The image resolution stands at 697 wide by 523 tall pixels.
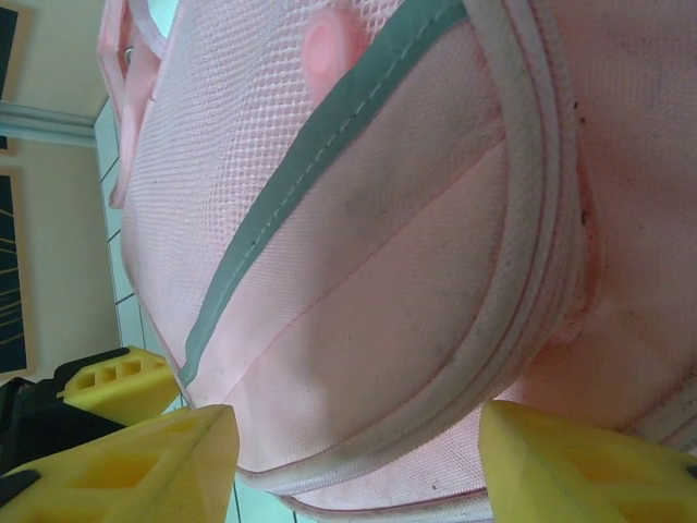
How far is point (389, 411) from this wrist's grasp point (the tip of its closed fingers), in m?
0.009

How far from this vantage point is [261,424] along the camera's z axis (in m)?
0.14

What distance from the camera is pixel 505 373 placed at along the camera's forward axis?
3.38 inches

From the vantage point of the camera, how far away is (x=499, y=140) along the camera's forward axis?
3.01 inches

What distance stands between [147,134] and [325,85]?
0.331 feet

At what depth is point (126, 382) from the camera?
0.23 metres

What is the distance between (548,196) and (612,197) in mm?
19

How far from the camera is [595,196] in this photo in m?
0.09

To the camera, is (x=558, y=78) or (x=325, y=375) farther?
(x=325, y=375)

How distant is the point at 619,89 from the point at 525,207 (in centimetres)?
3.2

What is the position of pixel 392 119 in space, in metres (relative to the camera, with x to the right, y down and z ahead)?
(0.009, -0.029, 0.085)

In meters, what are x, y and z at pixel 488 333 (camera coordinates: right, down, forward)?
(0.026, 0.013, 0.081)

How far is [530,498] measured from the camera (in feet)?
0.22

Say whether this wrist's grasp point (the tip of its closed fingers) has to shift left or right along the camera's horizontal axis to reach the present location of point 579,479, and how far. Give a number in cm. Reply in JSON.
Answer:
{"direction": "right", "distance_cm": 3.1}

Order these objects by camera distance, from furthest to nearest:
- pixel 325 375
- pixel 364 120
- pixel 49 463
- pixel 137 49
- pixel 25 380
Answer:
pixel 25 380 → pixel 137 49 → pixel 325 375 → pixel 364 120 → pixel 49 463

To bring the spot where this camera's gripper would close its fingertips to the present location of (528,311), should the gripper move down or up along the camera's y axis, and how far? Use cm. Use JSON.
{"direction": "up", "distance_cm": 2.6}

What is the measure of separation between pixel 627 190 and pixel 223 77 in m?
0.11

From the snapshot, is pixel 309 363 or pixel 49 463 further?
pixel 309 363

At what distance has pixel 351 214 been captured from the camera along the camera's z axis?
0.321 feet

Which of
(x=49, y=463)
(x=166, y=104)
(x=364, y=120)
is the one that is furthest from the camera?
(x=166, y=104)

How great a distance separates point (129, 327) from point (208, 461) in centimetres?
63.0

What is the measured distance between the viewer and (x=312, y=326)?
0.372ft

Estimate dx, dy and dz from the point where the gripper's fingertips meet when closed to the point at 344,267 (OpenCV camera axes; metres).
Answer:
(-0.003, -0.034, 0.010)

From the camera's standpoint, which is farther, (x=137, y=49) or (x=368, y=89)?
(x=137, y=49)

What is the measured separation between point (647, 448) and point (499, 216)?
0.145ft

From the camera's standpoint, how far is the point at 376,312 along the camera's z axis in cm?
9.8

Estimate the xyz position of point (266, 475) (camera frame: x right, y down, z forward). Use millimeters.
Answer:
(-27, 69, 142)
